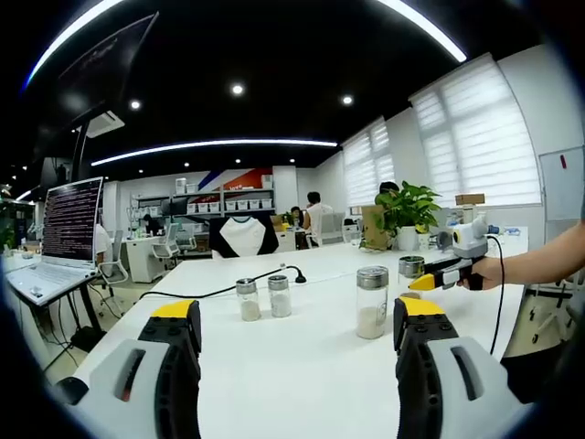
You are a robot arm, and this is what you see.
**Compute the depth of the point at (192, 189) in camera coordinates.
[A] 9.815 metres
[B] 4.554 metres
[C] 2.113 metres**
[B]

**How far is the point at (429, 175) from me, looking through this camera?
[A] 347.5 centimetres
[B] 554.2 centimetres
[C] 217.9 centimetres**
[C]

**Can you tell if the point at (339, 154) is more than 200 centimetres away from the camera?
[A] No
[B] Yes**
[B]

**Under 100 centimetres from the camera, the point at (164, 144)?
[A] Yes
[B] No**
[B]

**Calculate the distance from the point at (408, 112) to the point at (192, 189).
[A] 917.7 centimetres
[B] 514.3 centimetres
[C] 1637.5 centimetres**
[B]

